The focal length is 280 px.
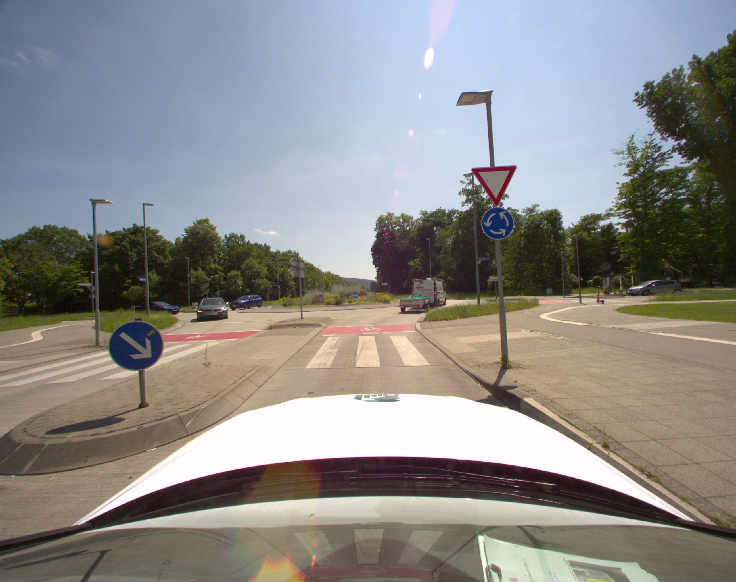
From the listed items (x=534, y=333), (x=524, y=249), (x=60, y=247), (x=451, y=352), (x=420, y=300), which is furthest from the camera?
(x=60, y=247)

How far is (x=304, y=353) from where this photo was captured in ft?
22.0

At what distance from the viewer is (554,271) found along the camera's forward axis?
40239 mm

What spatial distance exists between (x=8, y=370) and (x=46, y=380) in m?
2.70

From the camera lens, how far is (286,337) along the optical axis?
905 centimetres

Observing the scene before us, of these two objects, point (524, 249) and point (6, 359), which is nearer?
point (6, 359)

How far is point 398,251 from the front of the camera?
77581 millimetres

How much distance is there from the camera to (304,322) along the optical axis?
12094 mm

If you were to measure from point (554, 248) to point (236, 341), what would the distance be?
145ft

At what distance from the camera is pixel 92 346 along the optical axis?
383 inches

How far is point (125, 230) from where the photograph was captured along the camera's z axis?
54.9m

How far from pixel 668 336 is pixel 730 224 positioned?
1945 inches

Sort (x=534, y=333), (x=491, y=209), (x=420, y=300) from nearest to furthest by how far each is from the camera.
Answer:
1. (x=491, y=209)
2. (x=534, y=333)
3. (x=420, y=300)

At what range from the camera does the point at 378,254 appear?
240 feet

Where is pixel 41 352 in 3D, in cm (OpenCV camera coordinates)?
(-1080, 204, 896)

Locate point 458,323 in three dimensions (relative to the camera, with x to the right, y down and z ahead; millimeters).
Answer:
(3383, 1337, 10920)

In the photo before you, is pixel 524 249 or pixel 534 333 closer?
pixel 534 333

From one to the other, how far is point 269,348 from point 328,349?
1.60 metres

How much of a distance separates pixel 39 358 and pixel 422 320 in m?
12.8

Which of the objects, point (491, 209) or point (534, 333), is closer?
point (491, 209)

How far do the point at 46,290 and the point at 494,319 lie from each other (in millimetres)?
64592

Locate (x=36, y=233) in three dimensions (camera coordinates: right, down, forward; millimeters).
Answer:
(-62357, -10295, 51049)

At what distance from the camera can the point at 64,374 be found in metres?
6.14
